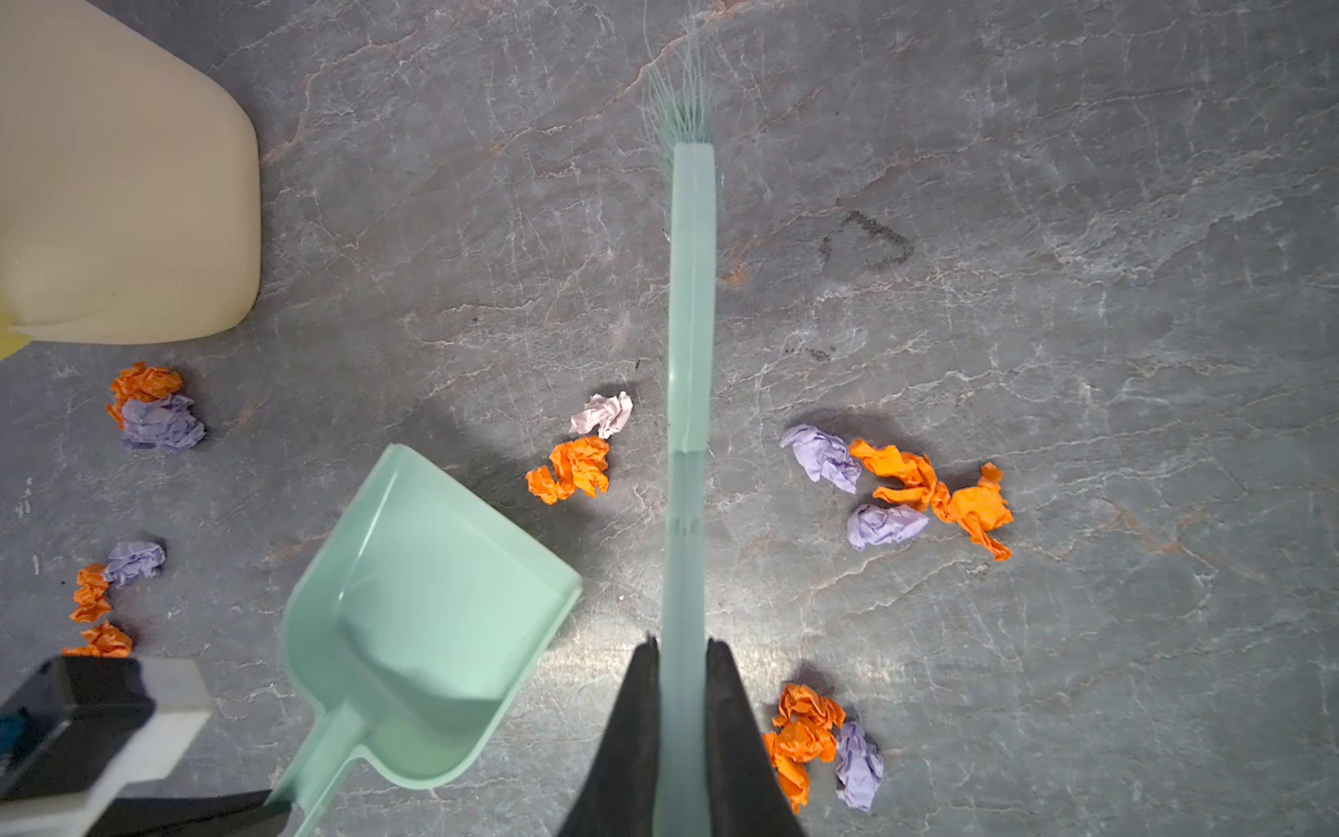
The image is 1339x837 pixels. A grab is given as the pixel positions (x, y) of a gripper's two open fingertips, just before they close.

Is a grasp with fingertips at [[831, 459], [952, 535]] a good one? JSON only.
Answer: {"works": false, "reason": "too_narrow"}

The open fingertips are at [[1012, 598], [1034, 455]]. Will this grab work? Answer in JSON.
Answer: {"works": false, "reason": "slips"}

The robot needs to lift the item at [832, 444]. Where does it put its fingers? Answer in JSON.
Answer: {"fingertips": [[875, 564], [905, 428]]}

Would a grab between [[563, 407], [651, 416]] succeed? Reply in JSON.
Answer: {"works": true}

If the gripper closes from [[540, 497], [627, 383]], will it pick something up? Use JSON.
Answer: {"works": false, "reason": "blocked"}

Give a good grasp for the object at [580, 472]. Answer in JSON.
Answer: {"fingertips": [[552, 405], [644, 487]]}

